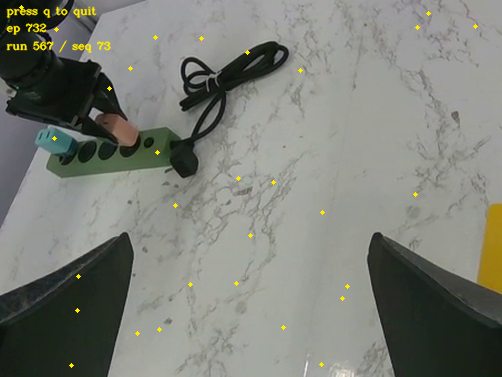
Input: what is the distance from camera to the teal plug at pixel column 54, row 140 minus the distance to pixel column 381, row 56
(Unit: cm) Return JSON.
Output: {"answer_cm": 14.1}
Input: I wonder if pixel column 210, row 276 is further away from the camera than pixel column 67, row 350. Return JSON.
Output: {"answer": true}
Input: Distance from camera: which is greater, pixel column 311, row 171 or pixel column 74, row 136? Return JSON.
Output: {"answer": "pixel column 74, row 136"}
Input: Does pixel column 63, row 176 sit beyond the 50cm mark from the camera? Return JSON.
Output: {"answer": true}
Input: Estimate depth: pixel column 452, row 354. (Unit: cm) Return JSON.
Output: {"answer_cm": 8.9}
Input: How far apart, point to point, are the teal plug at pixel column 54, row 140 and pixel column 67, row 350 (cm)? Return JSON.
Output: {"answer_cm": 60.1}
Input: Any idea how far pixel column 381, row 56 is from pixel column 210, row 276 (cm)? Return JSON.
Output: {"answer_cm": 31.8}
